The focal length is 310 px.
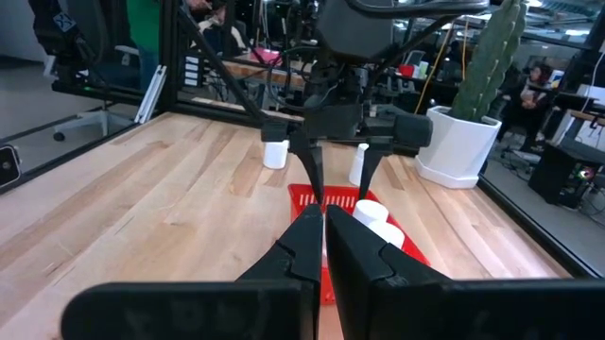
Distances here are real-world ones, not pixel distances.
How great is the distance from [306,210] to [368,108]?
238 millimetres

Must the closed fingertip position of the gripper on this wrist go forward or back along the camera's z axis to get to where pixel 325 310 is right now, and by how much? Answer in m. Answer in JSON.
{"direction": "forward", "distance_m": 0.179}

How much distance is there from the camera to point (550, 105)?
11.200ft

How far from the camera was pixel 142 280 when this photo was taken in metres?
0.28

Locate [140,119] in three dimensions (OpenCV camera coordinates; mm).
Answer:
(-341, -104, 651)

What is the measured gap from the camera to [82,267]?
284mm

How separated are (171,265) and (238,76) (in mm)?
1546

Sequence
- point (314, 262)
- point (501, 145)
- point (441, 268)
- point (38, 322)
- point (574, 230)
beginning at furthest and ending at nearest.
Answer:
point (501, 145) → point (574, 230) → point (441, 268) → point (38, 322) → point (314, 262)

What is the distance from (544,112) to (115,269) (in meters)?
4.42

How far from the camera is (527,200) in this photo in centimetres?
282.8

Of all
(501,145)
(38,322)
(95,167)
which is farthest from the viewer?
(501,145)

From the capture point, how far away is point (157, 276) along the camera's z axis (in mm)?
291

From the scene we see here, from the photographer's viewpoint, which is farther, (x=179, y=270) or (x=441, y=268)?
(x=441, y=268)

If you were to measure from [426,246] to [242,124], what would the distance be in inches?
19.86

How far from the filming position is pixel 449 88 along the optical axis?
3.45 metres

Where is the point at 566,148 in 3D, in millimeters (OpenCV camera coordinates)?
(2496, -183, 2864)

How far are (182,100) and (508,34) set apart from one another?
705 mm

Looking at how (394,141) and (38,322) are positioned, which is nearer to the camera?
(38,322)

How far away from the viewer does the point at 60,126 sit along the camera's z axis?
95.42 inches

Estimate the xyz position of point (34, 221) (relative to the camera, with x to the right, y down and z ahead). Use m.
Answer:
(-0.284, 0.057, 0.325)

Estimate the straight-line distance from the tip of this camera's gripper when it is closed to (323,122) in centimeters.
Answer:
18.9

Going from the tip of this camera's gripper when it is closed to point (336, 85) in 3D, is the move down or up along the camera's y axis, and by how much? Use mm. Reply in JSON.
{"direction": "up", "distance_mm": 93}

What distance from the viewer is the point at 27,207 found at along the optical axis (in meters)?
0.34

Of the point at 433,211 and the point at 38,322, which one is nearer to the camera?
the point at 38,322

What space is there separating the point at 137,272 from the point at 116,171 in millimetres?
217

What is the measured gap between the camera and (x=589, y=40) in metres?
3.62

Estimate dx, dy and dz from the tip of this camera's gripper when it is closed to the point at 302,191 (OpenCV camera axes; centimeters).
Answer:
(-0.9, 1.0, 27.1)
